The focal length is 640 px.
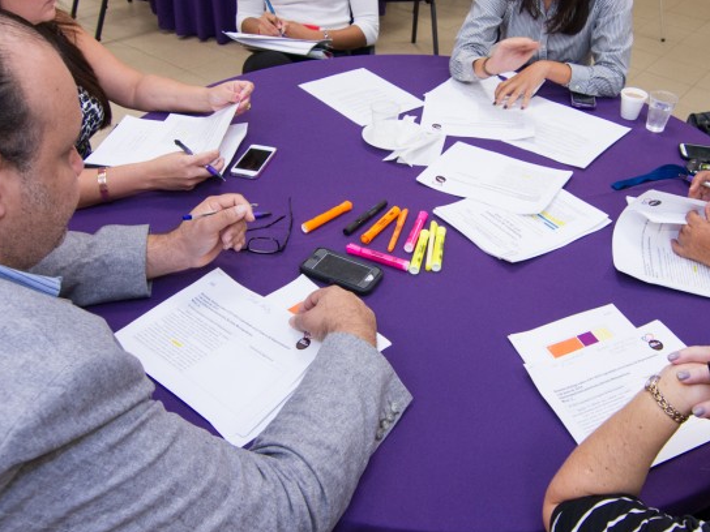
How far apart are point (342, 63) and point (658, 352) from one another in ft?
4.86

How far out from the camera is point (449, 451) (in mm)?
983

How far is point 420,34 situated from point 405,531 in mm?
4439

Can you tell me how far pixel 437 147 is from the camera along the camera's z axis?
1702 mm

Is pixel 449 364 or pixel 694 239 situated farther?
pixel 694 239

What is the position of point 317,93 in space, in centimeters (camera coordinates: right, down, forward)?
(-11, -54, 197)

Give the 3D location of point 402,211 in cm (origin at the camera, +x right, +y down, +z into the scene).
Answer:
(11, -13, 145)

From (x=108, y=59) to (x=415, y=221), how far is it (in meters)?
1.30

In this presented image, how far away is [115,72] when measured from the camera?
6.85 ft

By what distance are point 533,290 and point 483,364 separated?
0.77ft

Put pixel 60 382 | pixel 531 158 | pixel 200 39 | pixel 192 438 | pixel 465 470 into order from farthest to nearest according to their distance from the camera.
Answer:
1. pixel 200 39
2. pixel 531 158
3. pixel 465 470
4. pixel 192 438
5. pixel 60 382

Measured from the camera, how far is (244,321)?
120 cm

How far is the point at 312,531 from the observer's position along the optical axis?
86cm

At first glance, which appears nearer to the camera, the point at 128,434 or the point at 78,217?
the point at 128,434

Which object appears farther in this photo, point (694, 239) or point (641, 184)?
point (641, 184)

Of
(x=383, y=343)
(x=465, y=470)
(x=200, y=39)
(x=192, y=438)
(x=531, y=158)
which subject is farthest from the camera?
(x=200, y=39)

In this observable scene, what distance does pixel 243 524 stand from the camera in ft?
2.64

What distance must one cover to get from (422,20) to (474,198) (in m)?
3.93

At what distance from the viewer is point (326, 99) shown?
6.36 ft

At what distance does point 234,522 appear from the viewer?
0.80m

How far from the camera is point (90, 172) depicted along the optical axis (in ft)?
5.05

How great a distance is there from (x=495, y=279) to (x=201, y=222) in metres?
0.59

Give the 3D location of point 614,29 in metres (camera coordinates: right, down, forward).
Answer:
(0.94, -0.85, 2.18)
